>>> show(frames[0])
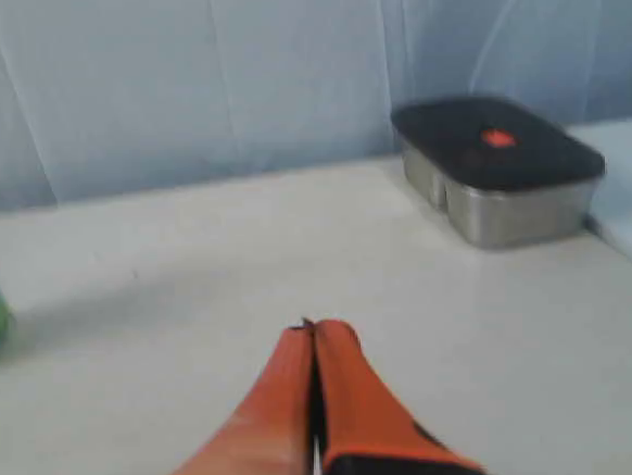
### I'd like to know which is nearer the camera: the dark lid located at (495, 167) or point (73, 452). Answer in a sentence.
Point (73, 452) is the nearer one.

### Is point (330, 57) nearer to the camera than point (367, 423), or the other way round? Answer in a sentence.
Point (367, 423) sits closer.

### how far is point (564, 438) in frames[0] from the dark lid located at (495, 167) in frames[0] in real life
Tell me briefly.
Estimated: 10.4 inches.

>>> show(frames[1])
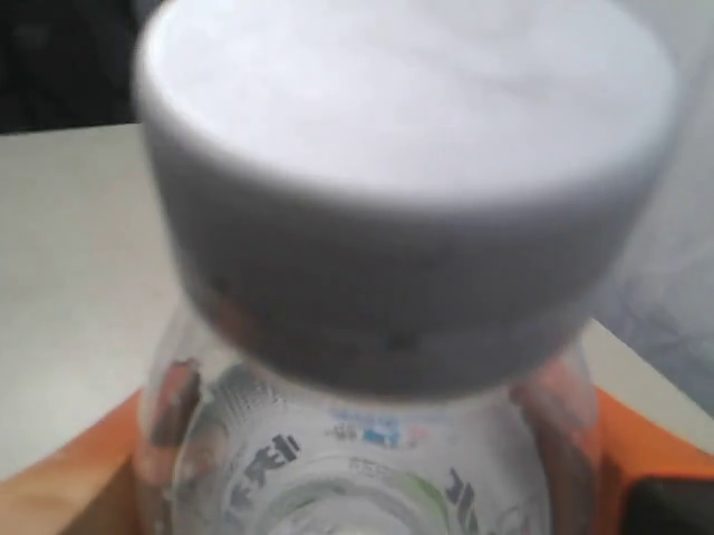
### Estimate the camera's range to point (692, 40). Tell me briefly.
20.7 inches, roughly.

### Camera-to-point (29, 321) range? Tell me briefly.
Around 18.1 inches.

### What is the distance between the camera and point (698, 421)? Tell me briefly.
21.9 inches from the camera.

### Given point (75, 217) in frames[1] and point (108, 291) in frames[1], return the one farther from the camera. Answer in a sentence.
I'd go with point (75, 217) in frames[1].

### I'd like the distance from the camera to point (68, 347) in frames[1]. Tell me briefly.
Looks like 17.5 inches.

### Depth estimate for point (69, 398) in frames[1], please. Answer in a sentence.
Point (69, 398) in frames[1] sits about 16.0 inches away.

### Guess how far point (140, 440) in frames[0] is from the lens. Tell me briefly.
Depth: 14.4 inches.

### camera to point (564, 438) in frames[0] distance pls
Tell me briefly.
Around 13.9 inches.

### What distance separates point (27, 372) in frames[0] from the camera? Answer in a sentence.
Point (27, 372) in frames[0] sits about 16.7 inches away.

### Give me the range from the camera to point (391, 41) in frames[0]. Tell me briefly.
Around 26.5 inches.

